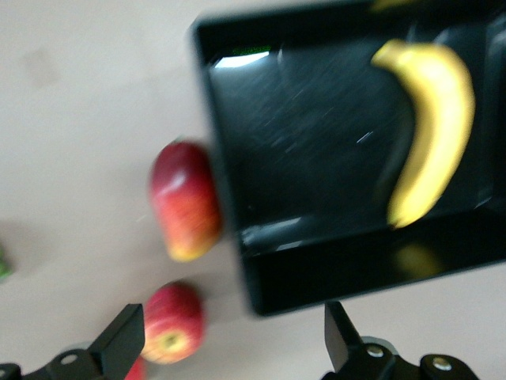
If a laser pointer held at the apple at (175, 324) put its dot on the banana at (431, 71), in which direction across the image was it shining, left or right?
Right
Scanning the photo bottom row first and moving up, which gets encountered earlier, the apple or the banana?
The apple
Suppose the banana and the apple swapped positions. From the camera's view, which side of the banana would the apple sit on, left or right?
Right
